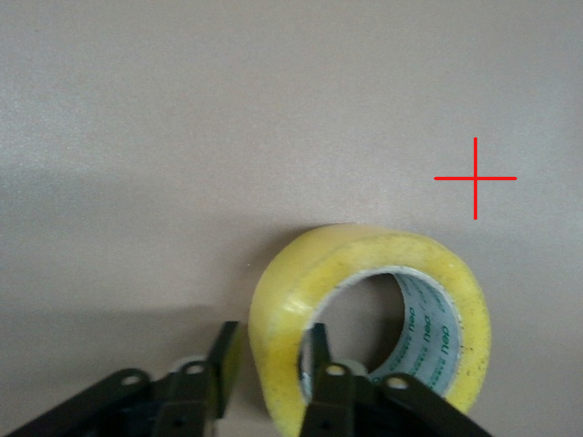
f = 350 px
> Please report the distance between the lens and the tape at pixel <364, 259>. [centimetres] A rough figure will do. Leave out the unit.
15
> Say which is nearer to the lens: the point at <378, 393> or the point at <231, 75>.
point at <378, 393>
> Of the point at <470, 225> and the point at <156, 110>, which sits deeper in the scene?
point at <470, 225>
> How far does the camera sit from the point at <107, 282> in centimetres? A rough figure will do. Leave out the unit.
16
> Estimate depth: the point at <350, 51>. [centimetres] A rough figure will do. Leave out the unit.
18
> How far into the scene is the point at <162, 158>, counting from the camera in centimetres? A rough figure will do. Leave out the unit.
17
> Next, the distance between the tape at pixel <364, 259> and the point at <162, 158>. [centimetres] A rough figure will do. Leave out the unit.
10
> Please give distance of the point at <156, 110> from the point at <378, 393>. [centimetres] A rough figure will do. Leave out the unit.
15
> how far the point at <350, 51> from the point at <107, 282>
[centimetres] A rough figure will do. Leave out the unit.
17
